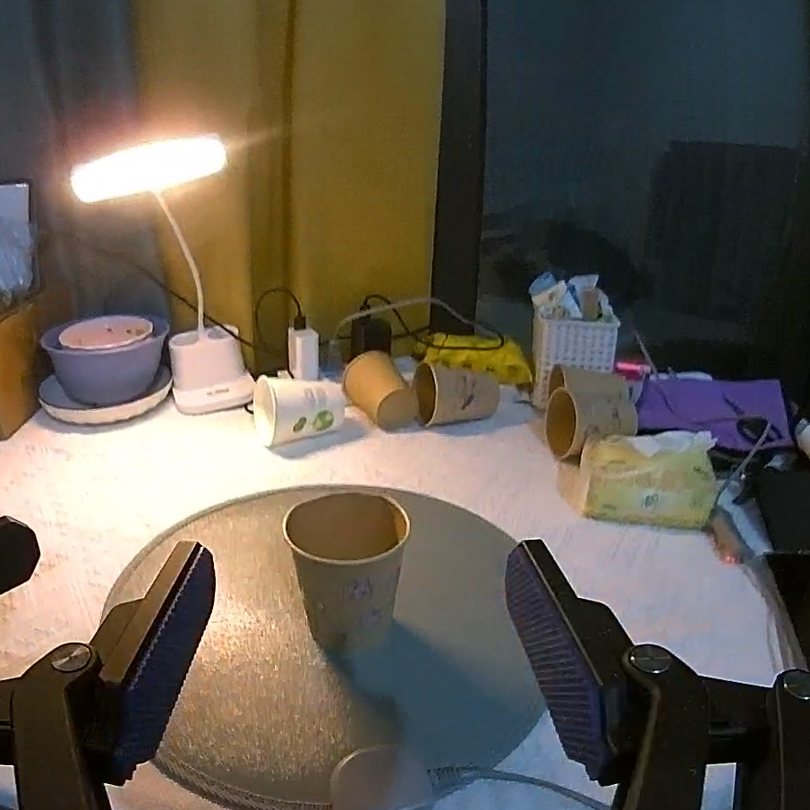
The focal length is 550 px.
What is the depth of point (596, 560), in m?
0.400
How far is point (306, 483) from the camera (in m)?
0.519
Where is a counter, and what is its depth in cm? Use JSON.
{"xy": [81, 480], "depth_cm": 49.5}
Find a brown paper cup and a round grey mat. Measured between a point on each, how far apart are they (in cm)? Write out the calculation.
Brown paper cup: pixel (347, 567), depth: about 28.2 cm
Round grey mat: pixel (241, 677), depth: about 30.0 cm
Offset across the image: about 10.3 cm
Depth offset = 30.0 - 28.2 = 1.8 cm
Distance = sqrt(offset across the image^2 + depth offset^2) = sqrt(10.3^2 + 1.8^2) = 10.5 cm
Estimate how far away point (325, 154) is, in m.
0.605
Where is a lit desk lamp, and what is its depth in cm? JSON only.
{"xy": [149, 167], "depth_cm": 46.8}
